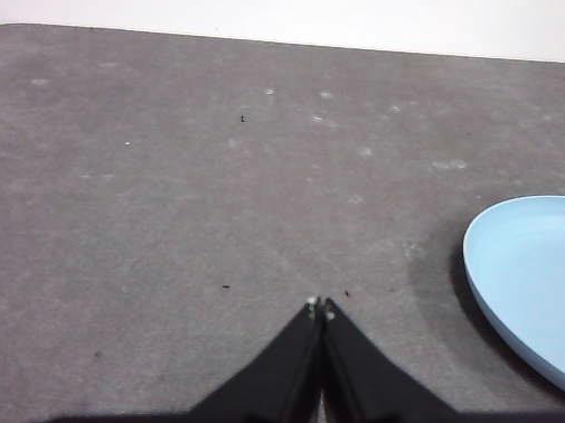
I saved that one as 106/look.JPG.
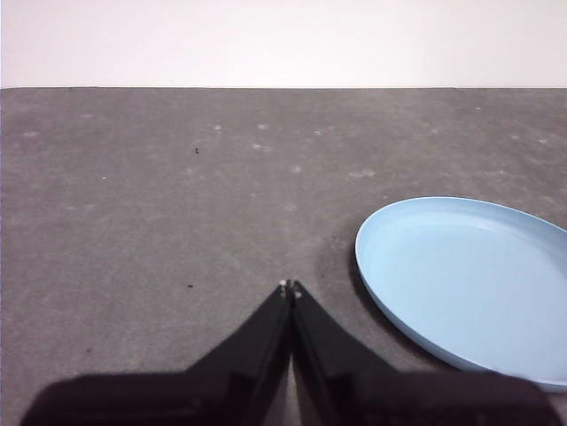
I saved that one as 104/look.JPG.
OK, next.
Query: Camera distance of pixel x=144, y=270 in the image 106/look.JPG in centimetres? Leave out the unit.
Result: 31.5
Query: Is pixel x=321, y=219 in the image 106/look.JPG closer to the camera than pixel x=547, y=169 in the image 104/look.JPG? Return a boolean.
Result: True
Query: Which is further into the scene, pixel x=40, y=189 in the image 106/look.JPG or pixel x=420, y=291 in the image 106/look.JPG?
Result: pixel x=40, y=189 in the image 106/look.JPG
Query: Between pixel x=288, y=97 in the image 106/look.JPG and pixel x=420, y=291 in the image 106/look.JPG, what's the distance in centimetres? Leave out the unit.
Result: 32.6
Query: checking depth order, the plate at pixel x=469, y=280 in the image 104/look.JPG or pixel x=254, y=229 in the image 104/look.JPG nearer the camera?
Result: plate at pixel x=469, y=280 in the image 104/look.JPG
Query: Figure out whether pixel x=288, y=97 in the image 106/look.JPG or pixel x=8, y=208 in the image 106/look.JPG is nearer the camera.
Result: pixel x=8, y=208 in the image 106/look.JPG
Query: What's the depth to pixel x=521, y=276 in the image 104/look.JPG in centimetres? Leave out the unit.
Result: 32.6
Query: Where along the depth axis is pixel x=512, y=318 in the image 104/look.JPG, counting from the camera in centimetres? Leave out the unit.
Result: 28.7
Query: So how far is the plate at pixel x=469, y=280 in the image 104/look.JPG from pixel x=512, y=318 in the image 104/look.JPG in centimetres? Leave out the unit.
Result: 4.2
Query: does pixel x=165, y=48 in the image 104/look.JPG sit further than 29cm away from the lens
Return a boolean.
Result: True
